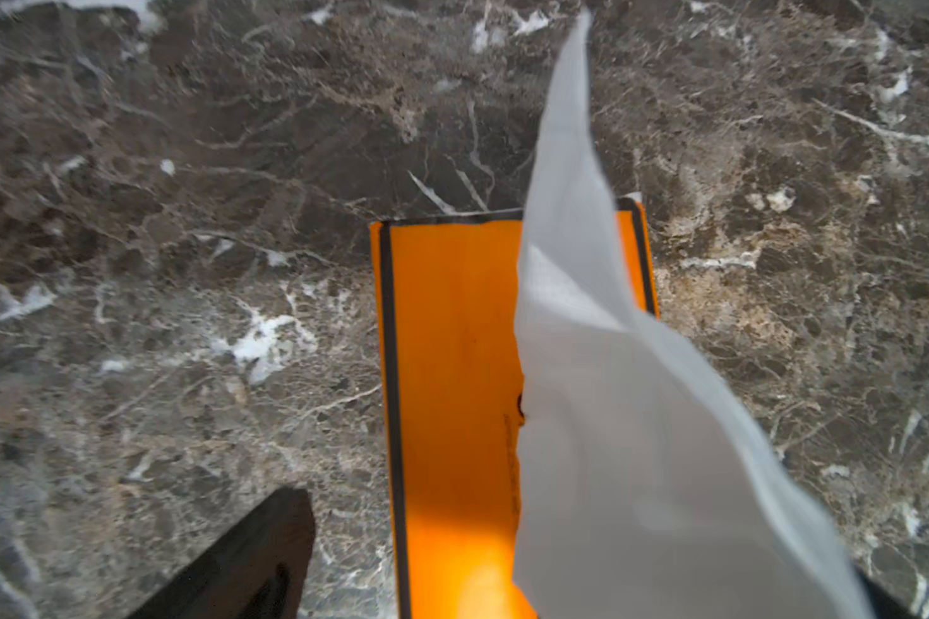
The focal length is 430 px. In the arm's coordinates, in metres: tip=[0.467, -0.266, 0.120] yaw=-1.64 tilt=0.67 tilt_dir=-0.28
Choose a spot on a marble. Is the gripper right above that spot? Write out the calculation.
Marble: pixel (259, 76)
Going straight down, the gripper lands at: (509, 482)
Error right in the image ≈ -0.108 m
Error up in the image ≈ 0.151 m
Image right, in the arm's axes = (cos(yaw), sin(yaw)) = (cos(-1.64), sin(-1.64)) = (-0.069, -0.998)
Image up, in the arm's axes = (-sin(yaw), cos(yaw)) = (0.998, -0.069)
Move = error right × image right + error up × image up = -0.108 × (-0.069, -0.998) + 0.151 × (0.998, -0.069) = (0.158, 0.097) m
Target = tip + move = (0.467, -0.266) + (0.158, 0.097) = (0.625, -0.169) m
Distance to move = √(0.158² + 0.097²) = 0.185 m
Lined up (within 0.02 m)? 0.185 ≥ 0.02, so no
